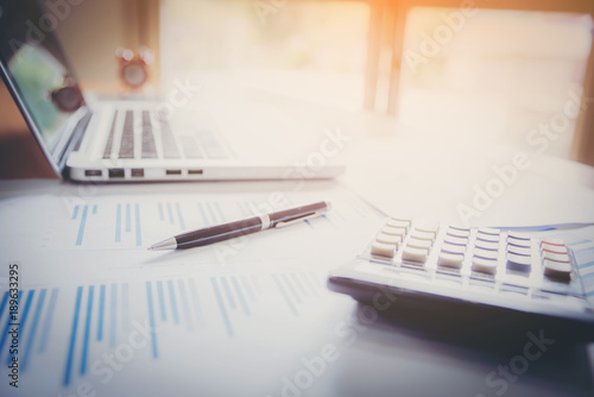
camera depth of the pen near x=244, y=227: 18.3 inches
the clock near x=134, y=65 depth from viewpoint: 43.1 inches
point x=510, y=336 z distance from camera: 14.4 inches
